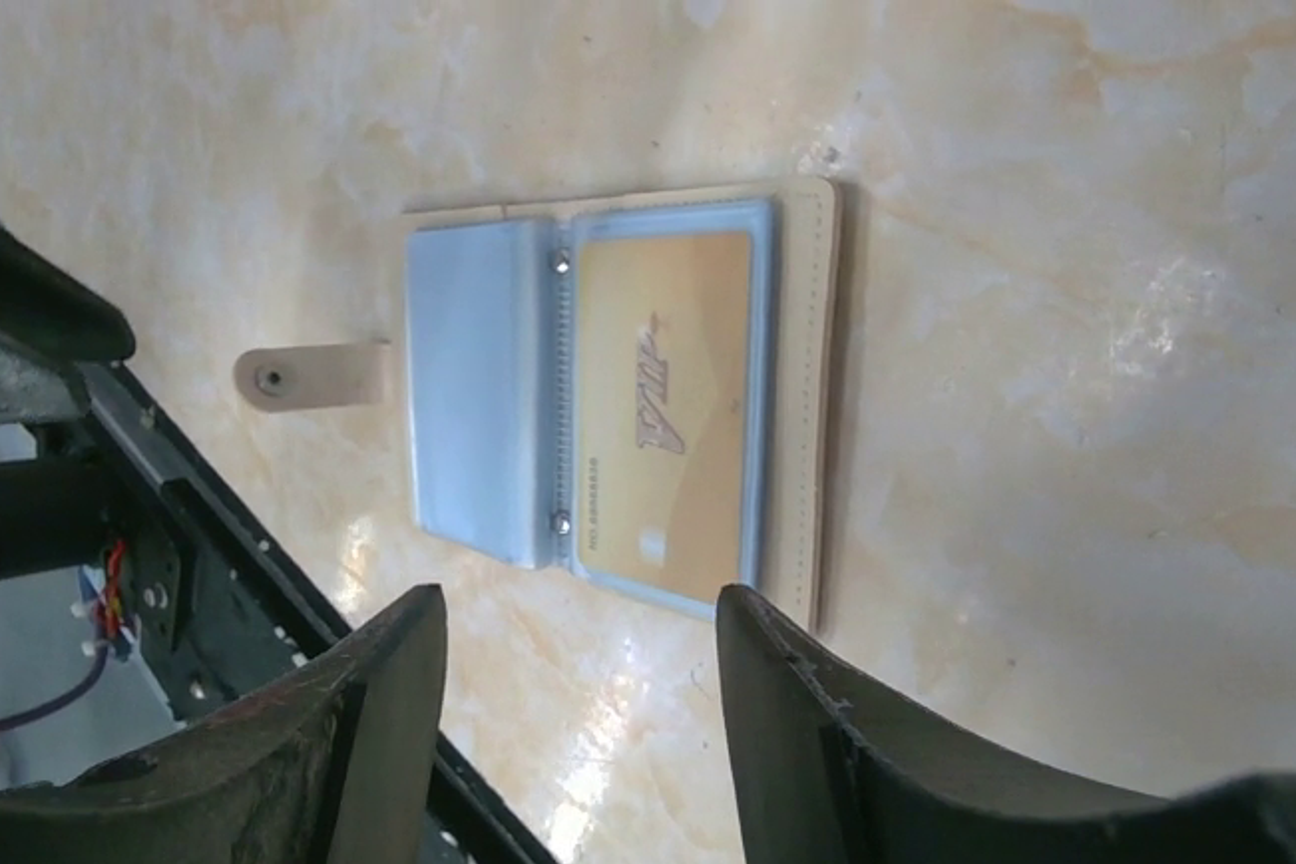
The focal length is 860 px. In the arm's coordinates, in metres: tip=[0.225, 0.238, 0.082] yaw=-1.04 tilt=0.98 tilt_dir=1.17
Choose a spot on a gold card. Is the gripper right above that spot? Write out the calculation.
Gold card: at (657, 283)
Going straight down, the gripper lands at: (767, 547)
Gap right in the image ≈ -0.030 m
Gap up in the image ≈ 0.059 m
Image right, in the arm's axes = (cos(yaw), sin(yaw)) = (cos(-1.04), sin(-1.04)) = (0.506, -0.862)
Image up, in the arm's axes = (-sin(yaw), cos(yaw)) = (0.862, 0.506)
Move = gap right * image right + gap up * image up = -0.030 * (0.506, -0.862) + 0.059 * (0.862, 0.506) = (0.036, 0.056) m
New position = tip + move = (0.225, 0.238) + (0.036, 0.056) = (0.261, 0.294) m
Distance to move = sqrt(0.036^2 + 0.056^2) = 0.067 m
Lined up (within 0.02 m)? 0.067 >= 0.02, so no
